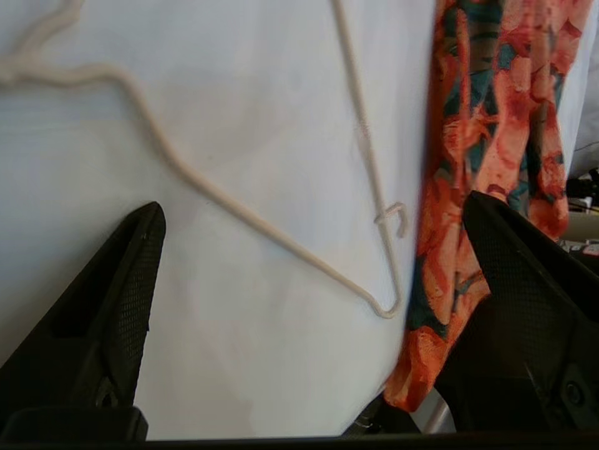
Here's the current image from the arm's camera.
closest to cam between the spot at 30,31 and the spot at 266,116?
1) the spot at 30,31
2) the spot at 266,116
1
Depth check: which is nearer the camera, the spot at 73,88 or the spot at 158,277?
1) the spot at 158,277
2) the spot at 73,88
2
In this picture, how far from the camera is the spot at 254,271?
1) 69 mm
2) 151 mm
2
